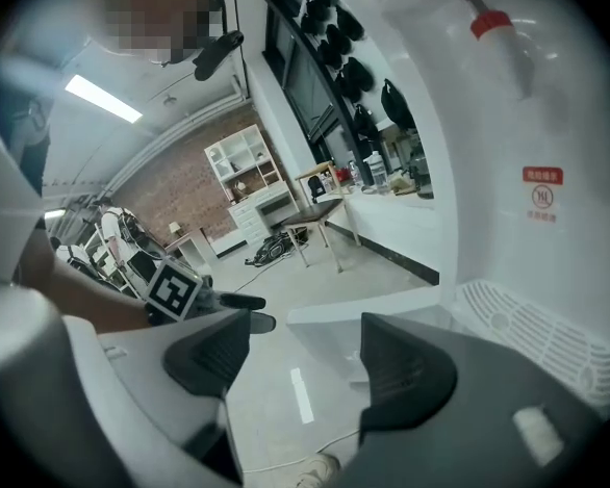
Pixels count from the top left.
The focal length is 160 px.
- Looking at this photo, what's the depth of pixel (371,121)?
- 84.3 cm
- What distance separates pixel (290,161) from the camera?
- 204.4 cm
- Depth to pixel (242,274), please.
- 174.3 cm
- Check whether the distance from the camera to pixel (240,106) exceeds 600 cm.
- no
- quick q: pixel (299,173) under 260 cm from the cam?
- yes
